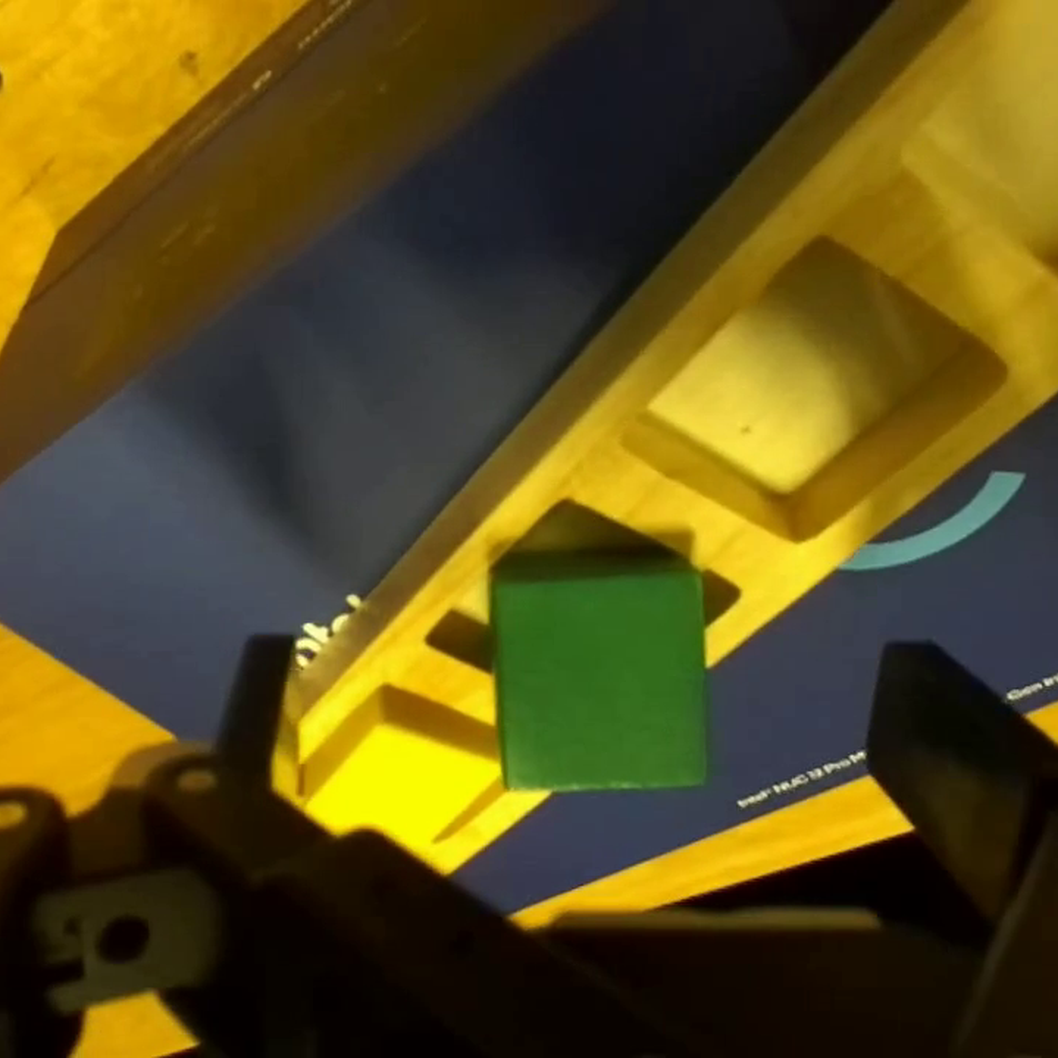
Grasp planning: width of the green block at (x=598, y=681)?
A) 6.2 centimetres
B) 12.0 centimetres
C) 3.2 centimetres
C
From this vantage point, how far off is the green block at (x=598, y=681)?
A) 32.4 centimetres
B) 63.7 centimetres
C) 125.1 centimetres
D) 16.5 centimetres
D
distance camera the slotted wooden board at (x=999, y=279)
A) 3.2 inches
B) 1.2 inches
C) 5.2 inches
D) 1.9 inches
C
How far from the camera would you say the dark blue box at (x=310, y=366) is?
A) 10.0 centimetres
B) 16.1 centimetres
B
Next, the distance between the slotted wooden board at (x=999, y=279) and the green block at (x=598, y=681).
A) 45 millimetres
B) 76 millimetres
B
